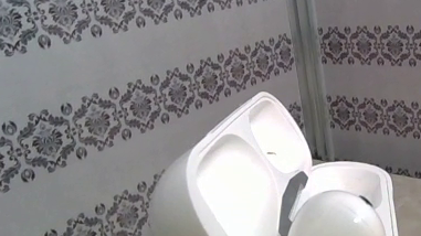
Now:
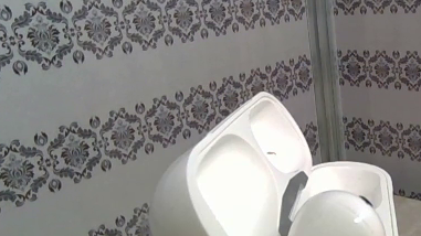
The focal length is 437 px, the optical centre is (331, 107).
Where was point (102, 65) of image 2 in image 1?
[70, 50]
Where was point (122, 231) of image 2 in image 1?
[102, 219]
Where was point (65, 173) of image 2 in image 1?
[38, 162]
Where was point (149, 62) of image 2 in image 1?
[121, 45]
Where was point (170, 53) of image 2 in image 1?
[143, 35]
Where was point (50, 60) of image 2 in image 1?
[13, 45]
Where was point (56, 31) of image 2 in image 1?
[18, 15]
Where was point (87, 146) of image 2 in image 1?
[60, 133]
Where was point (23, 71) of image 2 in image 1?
out of view
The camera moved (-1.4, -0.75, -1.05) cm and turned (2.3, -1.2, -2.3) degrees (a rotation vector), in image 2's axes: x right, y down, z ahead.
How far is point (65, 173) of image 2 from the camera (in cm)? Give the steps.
Match in image 1: (38, 162)
Lens distortion: too large to triangulate
Depth by eye ≈ 48.9 cm
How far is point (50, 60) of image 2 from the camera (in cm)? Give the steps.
Match in image 1: (13, 45)
Lens distortion: too large to triangulate
Depth by eye ≈ 46.7 cm
